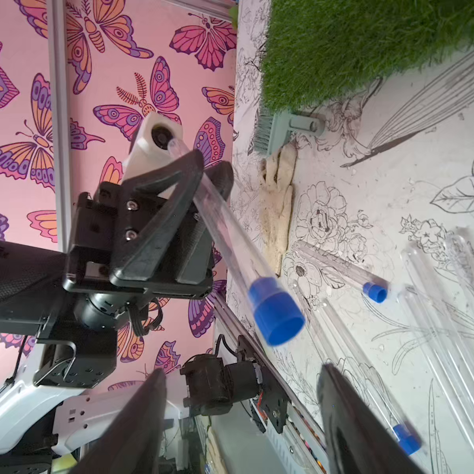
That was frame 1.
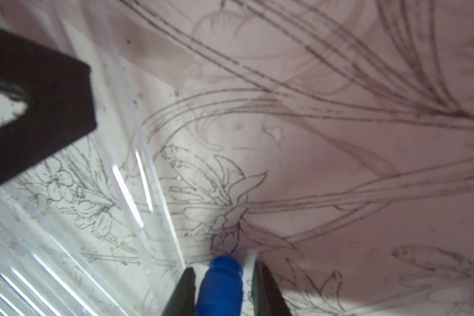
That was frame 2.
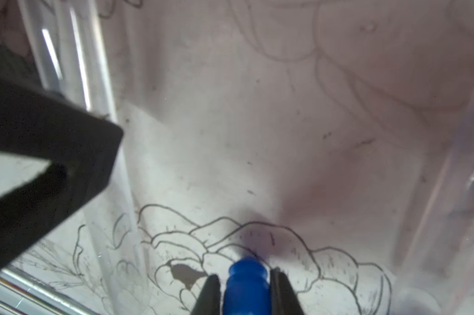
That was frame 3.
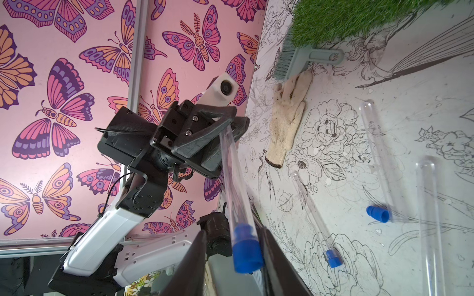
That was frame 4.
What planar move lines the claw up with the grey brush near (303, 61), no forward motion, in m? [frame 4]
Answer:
right 0.152, up 0.078
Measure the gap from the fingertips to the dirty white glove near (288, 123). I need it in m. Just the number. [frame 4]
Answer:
0.324
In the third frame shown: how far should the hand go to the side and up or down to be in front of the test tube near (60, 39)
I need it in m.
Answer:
left 0.047, up 0.070
